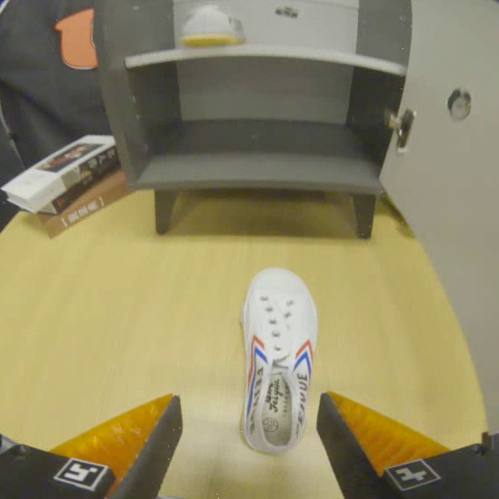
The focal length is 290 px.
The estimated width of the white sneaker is 6.7 cm.
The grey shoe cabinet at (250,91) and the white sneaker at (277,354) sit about 58.5 cm from each other.
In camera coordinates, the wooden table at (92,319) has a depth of 36.4 cm.
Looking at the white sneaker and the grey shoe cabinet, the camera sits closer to the white sneaker.
